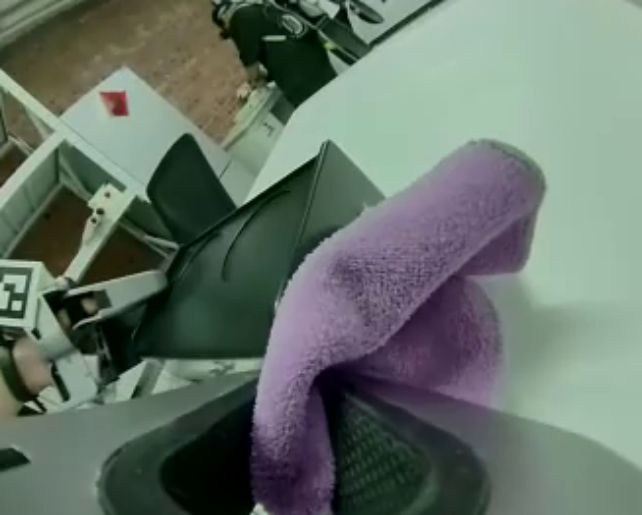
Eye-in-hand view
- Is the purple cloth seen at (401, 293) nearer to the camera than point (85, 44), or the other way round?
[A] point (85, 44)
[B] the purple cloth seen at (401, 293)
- [B]
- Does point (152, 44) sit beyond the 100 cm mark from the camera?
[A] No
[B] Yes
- [B]
